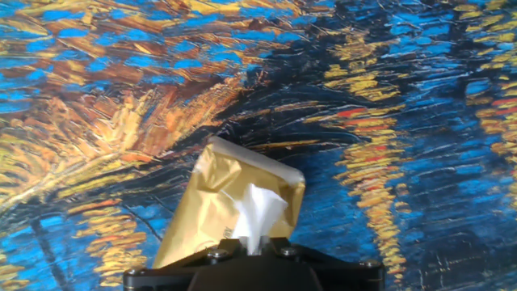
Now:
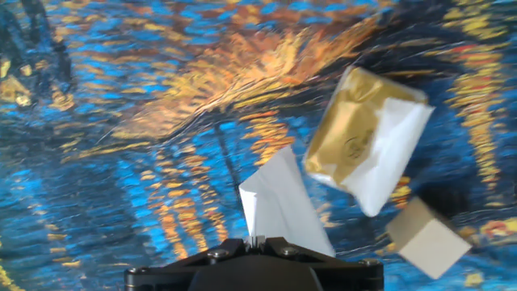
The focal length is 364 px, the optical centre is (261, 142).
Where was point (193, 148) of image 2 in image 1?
[3, 255]
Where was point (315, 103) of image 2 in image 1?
[171, 187]
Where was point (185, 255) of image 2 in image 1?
out of view
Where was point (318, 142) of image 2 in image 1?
[169, 245]
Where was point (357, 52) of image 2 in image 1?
[222, 120]
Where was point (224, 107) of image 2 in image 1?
[44, 196]
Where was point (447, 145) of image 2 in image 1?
[342, 230]
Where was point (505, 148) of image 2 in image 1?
[410, 231]
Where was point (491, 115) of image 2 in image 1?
[391, 192]
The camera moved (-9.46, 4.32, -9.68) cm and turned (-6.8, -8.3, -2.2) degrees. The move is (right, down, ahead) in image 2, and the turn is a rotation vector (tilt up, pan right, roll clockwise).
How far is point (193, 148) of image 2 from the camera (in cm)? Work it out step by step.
Match in image 1: (3, 255)
Lens distortion: small
With the camera's turn undone = (3, 255) rotated by (6.8, 8.3, 2.2) degrees = (78, 194)
Parallax in x = 78 - 193 = -115 px
Pixels from centre = 78 - 261 = -183 px
Depth = (focal length * move right - pixels from centre * move ahead) / parallax = (364 * (-9.46) - (-183) * (-9.68)) / (-115) = (-3443.44 - 1771.44) / (-115) = -5214.88 / (-115) = 45.3 cm
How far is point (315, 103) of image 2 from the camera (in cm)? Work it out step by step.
Match in image 1: (171, 187)
Lens distortion: small
With the camera's turn undone = (171, 187) rotated by (6.8, 8.3, 2.2) degrees = (225, 141)
Parallax in x = 225 - 315 = -90 px
Pixels from centre = 225 - 261 = -36 px
Depth = (focal length * move right - pixels from centre * move ahead) / parallax = (364 * (-9.46) - (-36) * (-9.68)) / (-90) = (-3443.44 - 348.48) / (-90) = -3791.92 / (-90) = 42.1 cm
